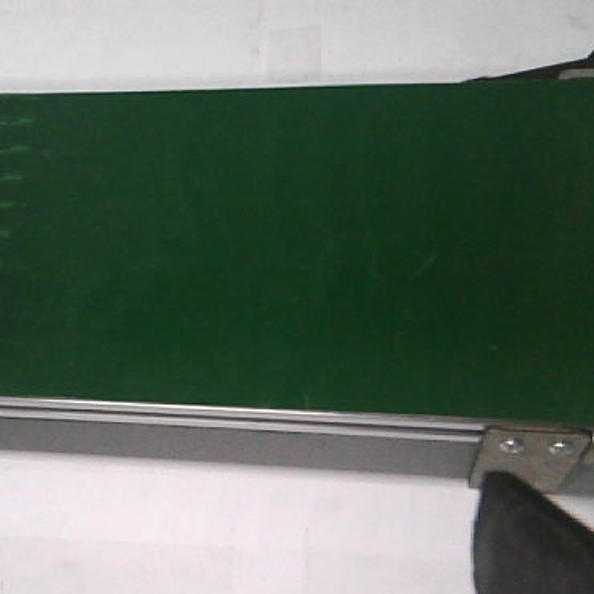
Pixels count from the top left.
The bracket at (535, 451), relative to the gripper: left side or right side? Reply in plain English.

My answer: right.

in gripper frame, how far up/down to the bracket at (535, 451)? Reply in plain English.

You'd move 62 mm down.

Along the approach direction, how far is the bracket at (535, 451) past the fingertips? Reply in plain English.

Still 137 mm.

